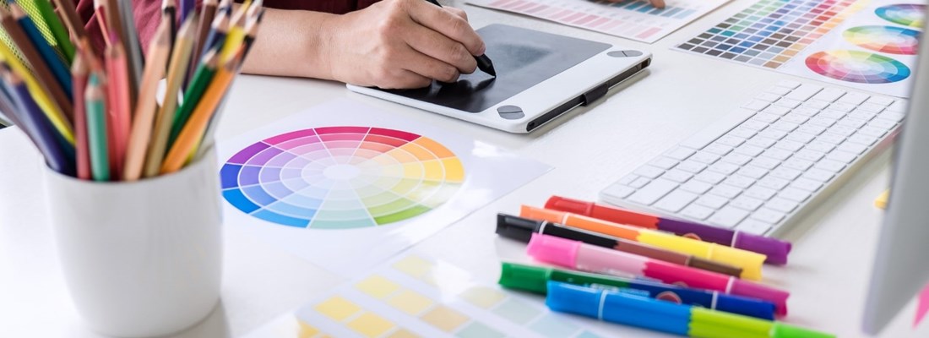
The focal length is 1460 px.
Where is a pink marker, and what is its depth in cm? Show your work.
Location: (646, 269)
Edges: (529, 244), (787, 297)
Apparent size = sqrt((787 - 529)^2 + (297 - 244)^2) = 263 px
Real size ≈ 15.5 cm
Depth = focal length * real size / apparent size = 1460 * 15.5 / 263 = 86.0 cm
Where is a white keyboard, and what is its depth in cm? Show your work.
Location: (764, 159)
Edges: (605, 200), (904, 109)
Apparent size = sqrt((904 - 605)^2 + (200 - 109)^2) = 313 px
Real size ≈ 21.2 cm
Depth = focal length * real size / apparent size = 1460 * 21.2 / 313 = 98.9 cm
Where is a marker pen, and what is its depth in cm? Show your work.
Location: (632, 287)
Edges: (502, 270), (773, 308)
Apparent size = sqrt((773 - 502)^2 + (308 - 270)^2) = 274 px
Real size ≈ 15.7 cm
Depth = focal length * real size / apparent size = 1460 * 15.7 / 274 = 83.7 cm
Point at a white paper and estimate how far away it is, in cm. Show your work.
Location: (391, 236)
Edges: (224, 208), (547, 169)
Apparent size = sqrt((547 - 224)^2 + (208 - 169)^2) = 325 px
Real size ≈ 21.2 cm
Depth = focal length * real size / apparent size = 1460 * 21.2 / 325 = 95.2 cm
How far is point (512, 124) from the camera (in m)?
1.057
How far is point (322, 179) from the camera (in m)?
0.987
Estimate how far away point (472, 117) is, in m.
1.074
